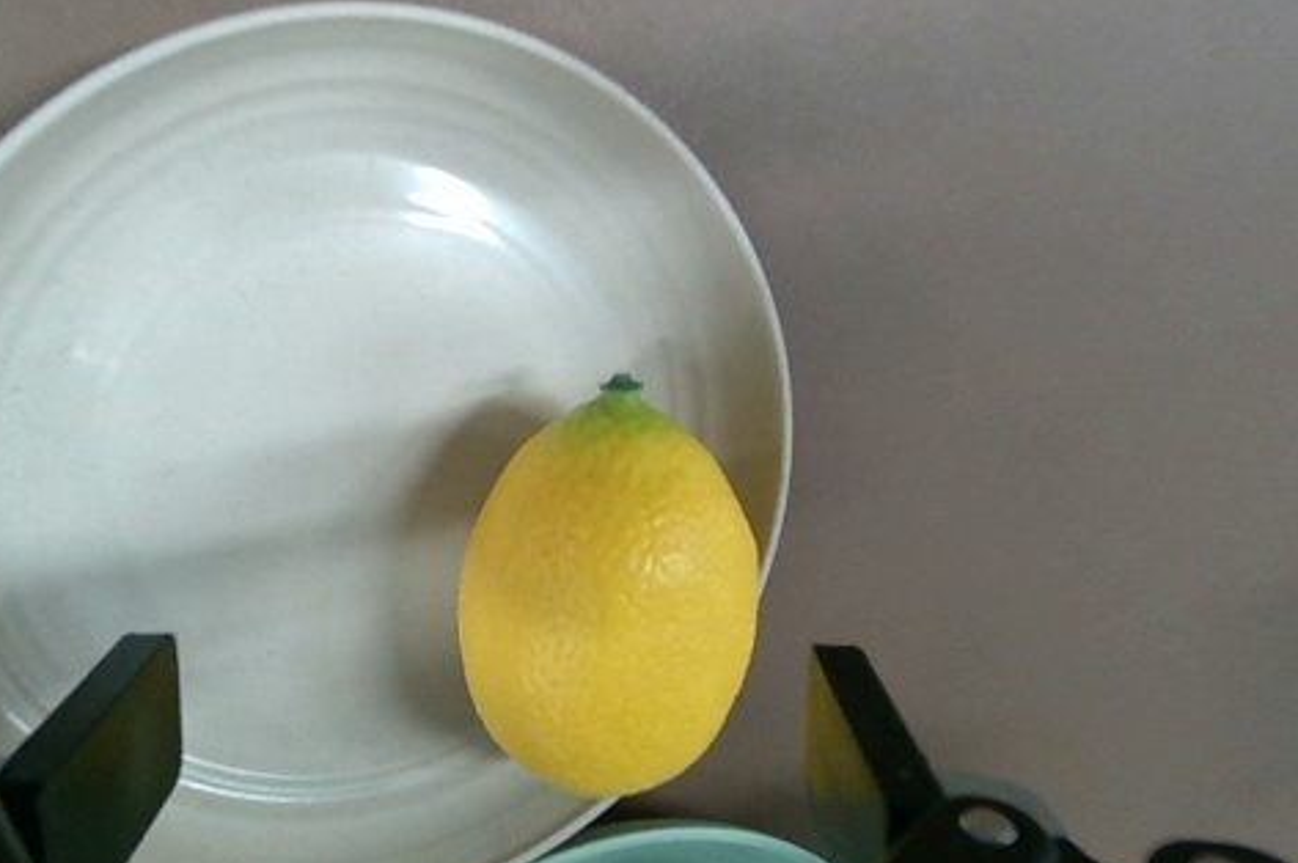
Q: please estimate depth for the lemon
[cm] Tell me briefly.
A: Estimated at 20.3 cm.
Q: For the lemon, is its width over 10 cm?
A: no
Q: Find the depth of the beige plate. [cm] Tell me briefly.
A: Roughly 22.5 cm from the viewpoint.
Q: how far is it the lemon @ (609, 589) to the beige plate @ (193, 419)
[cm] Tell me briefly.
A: ~9.5 cm
